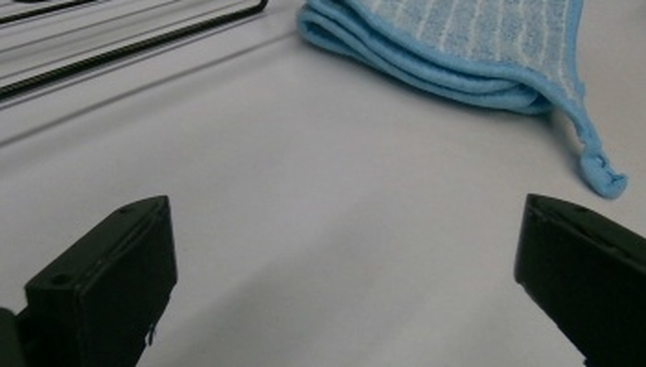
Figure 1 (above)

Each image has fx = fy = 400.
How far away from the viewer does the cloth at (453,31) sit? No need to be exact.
0.22 meters
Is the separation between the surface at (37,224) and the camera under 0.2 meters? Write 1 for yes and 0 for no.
1
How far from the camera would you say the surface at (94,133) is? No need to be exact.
0.17 meters
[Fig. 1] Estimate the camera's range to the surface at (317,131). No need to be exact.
0.19 meters
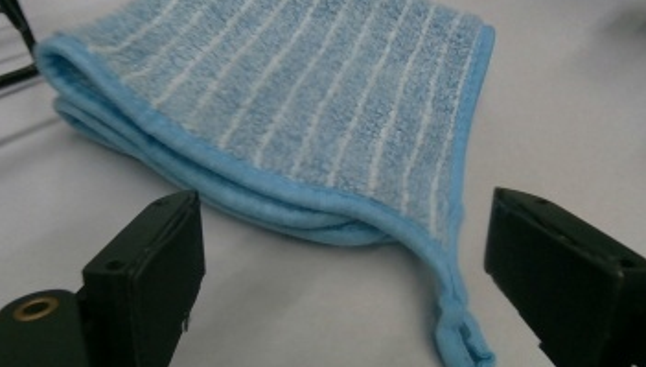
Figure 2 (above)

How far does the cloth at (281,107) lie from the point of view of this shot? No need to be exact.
0.16 meters
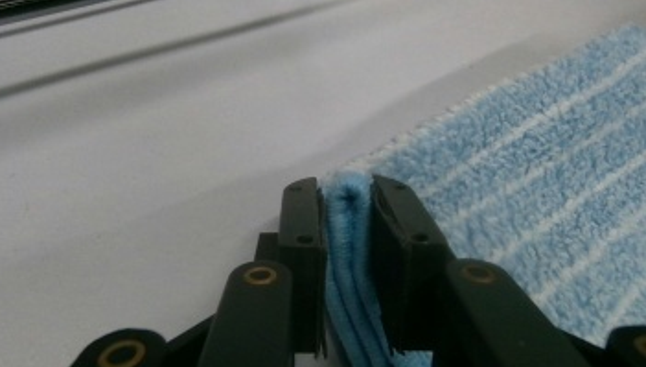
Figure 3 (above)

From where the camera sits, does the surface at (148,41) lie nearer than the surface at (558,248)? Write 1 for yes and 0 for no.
0
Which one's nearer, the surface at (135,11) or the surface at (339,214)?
the surface at (339,214)
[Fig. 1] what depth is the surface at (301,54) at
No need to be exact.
0.22 meters
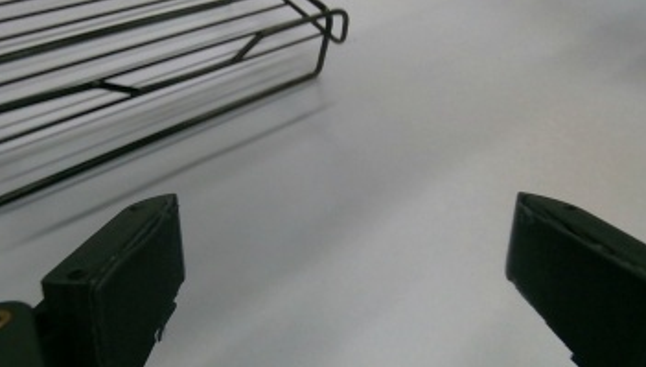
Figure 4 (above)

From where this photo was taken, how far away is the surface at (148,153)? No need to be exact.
0.20 meters
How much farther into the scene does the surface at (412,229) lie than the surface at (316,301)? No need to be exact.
0.03 meters
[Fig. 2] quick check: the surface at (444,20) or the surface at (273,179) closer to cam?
the surface at (273,179)
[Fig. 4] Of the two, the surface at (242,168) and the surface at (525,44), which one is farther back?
the surface at (525,44)
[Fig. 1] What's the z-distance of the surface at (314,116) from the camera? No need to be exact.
0.20 meters
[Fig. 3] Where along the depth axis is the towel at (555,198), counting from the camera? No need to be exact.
0.10 meters
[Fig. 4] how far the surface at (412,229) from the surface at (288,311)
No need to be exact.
0.08 meters
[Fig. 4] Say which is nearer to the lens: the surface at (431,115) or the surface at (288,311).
the surface at (288,311)
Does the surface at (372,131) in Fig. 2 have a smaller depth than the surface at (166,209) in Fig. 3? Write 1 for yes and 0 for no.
0
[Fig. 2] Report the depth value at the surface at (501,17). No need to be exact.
0.27 meters
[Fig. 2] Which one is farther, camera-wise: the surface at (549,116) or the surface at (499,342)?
the surface at (549,116)
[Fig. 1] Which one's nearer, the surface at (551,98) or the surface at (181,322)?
the surface at (181,322)
